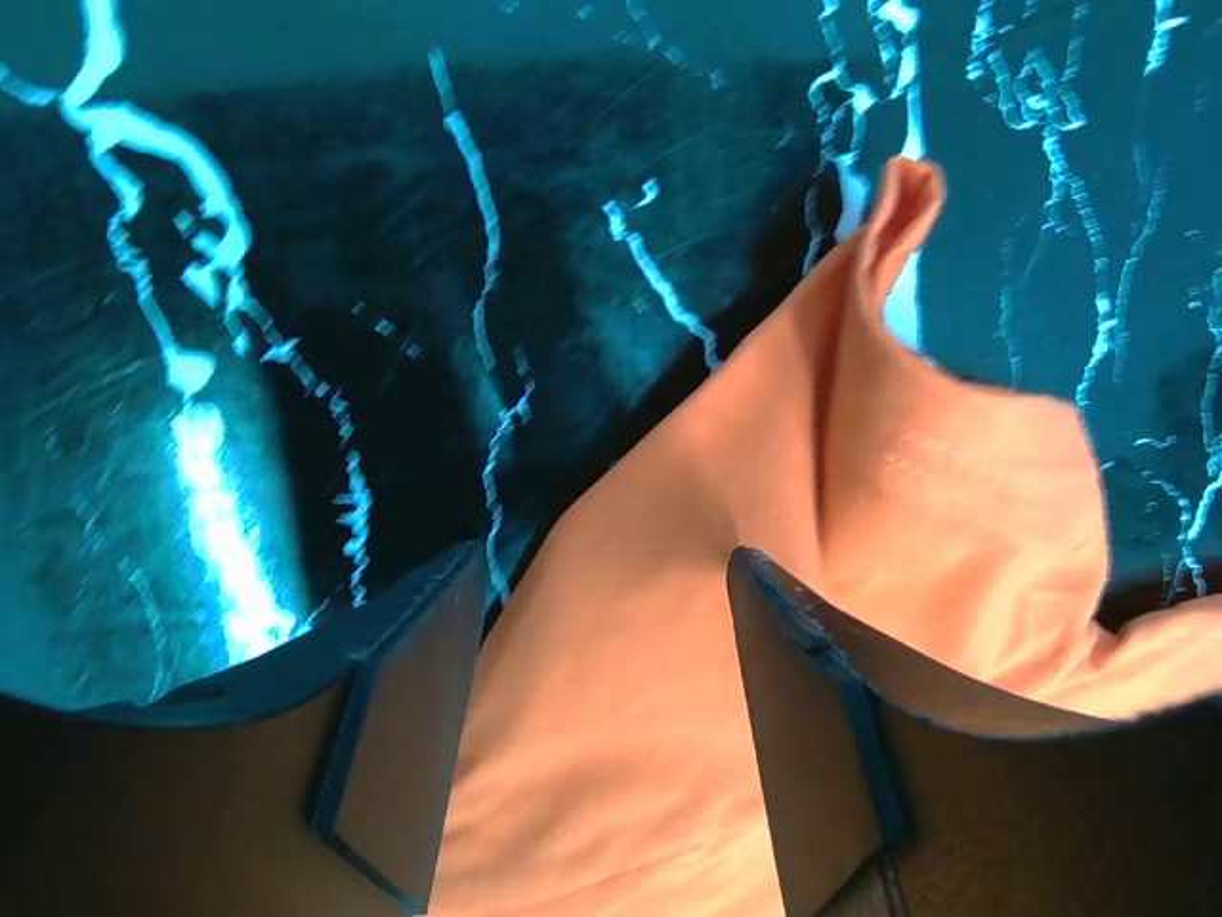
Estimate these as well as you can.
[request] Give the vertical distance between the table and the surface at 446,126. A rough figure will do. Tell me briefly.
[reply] Its height is 0 inches.
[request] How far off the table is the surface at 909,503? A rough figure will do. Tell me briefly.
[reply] Its height is 1 inch.
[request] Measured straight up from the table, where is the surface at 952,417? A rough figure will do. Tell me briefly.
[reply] It's 1 inch up.
